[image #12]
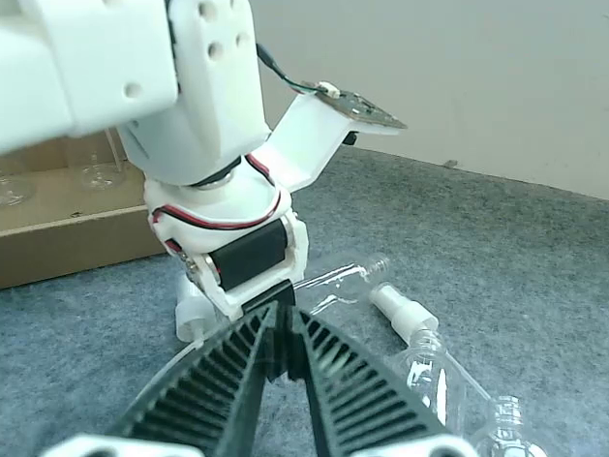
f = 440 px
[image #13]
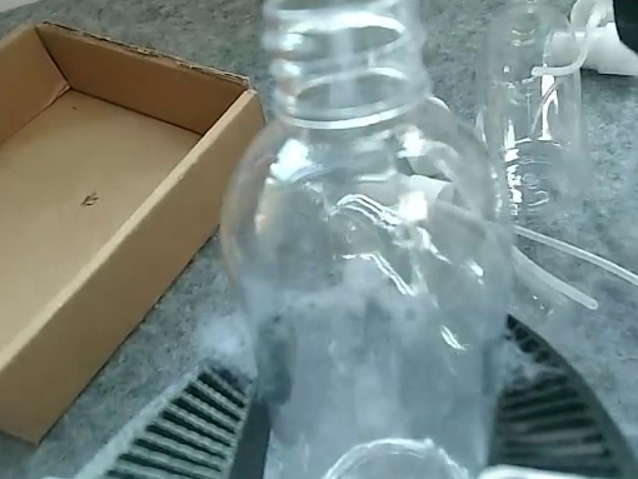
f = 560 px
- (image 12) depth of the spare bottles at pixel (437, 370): 21 centimeters.
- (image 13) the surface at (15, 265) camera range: 25 centimeters.
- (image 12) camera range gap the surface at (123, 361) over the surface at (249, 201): 8 centimeters.
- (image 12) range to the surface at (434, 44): 39 centimeters.
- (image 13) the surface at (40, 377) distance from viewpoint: 19 centimeters.
